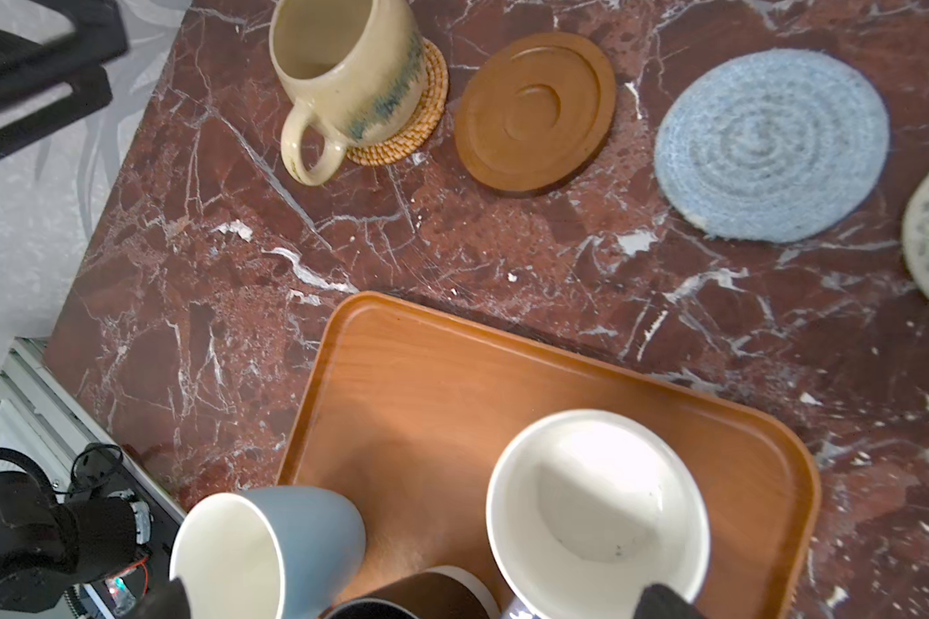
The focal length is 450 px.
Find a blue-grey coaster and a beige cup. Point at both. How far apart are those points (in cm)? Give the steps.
Blue-grey coaster: at (771, 146), depth ~ 25.3 cm
Beige cup: at (370, 46), depth ~ 28.0 cm
Gap in the image plane ~ 23.7 cm
Depth gap = 28.0 - 25.3 = 2.7 cm
Straight-line distance = sqrt(gap in the image plane**2 + depth gap**2) = sqrt(23.7**2 + 2.7**2) = 23.9 cm
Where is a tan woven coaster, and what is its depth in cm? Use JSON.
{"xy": [389, 151], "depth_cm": 36.4}
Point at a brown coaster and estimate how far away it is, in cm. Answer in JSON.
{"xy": [535, 113], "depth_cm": 31.6}
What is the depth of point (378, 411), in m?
0.336
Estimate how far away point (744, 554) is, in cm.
23.4
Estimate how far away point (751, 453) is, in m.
0.239
